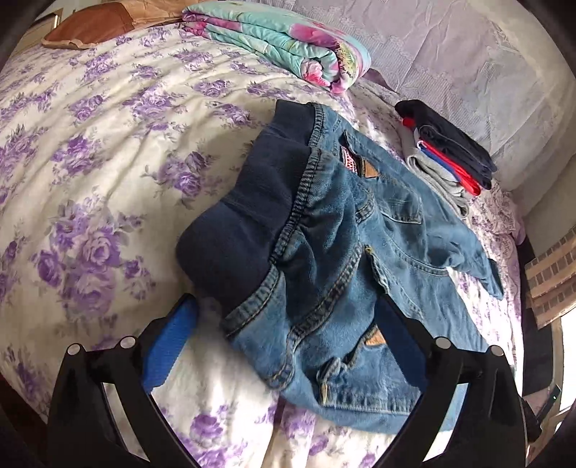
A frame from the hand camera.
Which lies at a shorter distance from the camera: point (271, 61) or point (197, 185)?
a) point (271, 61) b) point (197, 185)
b
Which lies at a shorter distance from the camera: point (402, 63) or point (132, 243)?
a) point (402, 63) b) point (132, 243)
b
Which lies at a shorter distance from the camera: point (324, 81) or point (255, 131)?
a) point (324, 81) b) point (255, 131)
b
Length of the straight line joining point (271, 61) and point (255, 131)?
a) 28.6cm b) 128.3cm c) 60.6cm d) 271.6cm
a
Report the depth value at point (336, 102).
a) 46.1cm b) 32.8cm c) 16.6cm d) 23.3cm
b
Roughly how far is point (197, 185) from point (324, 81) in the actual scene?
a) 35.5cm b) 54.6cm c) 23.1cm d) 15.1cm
a
